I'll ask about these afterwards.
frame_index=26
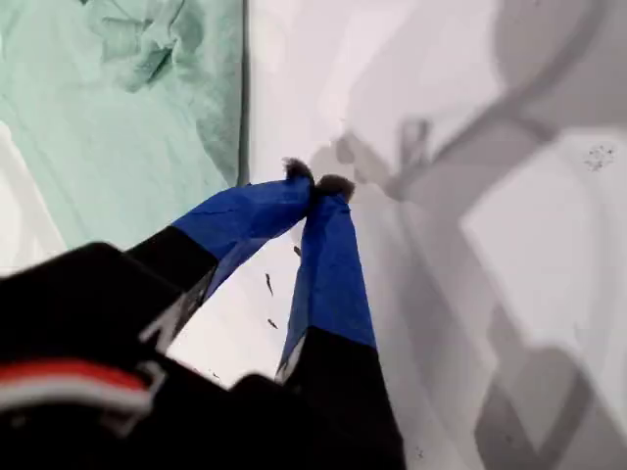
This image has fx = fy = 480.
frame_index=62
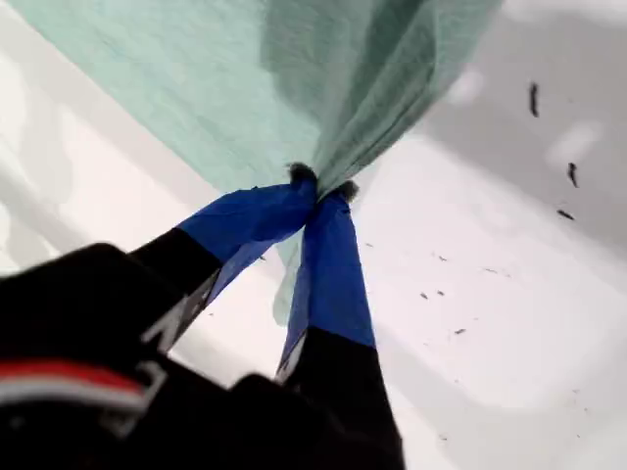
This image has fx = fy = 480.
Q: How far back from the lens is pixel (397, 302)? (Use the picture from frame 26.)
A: roughly 6.8 inches
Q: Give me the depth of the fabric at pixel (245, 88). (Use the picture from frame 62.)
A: roughly 8.4 inches
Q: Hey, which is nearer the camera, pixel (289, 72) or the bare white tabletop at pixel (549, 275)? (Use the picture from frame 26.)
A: the bare white tabletop at pixel (549, 275)
